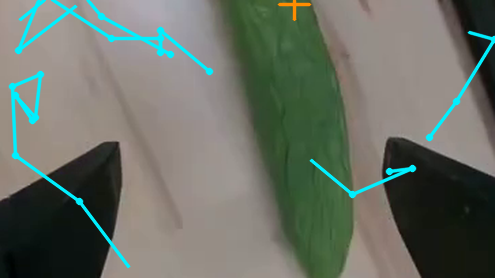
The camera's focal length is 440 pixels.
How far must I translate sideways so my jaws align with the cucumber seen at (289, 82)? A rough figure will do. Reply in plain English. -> Laterally, the cucumber seen at (289, 82) lies away from the gripper tips by 0.02 meters right.
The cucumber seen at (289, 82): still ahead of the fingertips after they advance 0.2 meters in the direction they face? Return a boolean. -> False
